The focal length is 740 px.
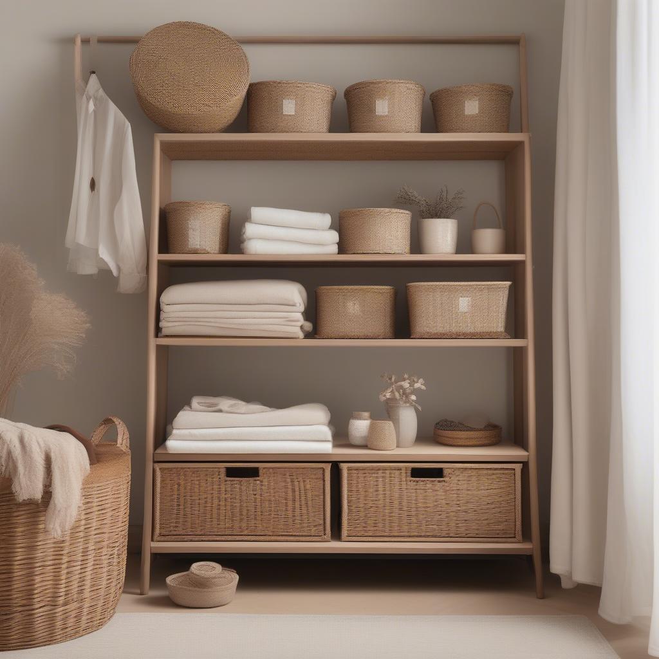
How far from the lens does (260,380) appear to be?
3008mm

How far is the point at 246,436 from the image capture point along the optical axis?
8.44ft

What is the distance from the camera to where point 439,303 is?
8.70 ft

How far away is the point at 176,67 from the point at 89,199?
594 mm

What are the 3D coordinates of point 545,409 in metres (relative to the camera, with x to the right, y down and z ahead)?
(0.88, 0.33, 3.00)

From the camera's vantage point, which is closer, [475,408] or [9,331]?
[9,331]

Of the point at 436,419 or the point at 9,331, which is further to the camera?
the point at 436,419

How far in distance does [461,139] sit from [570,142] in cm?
38

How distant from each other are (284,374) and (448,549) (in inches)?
37.2

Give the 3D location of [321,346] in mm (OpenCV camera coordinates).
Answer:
(-32, 68, 2936)

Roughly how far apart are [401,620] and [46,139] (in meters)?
2.30

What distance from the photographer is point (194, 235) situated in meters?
2.69

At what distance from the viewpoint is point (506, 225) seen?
118 inches

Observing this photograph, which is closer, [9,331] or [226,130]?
[9,331]

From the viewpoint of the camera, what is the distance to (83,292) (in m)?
3.02

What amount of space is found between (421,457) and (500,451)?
11.4 inches

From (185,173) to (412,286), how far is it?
1072mm

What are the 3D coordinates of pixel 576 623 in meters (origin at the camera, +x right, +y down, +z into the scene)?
(0.77, 0.92, 2.31)

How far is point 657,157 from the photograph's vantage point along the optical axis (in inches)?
78.3

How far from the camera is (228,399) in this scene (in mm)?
2697

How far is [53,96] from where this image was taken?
3029 mm
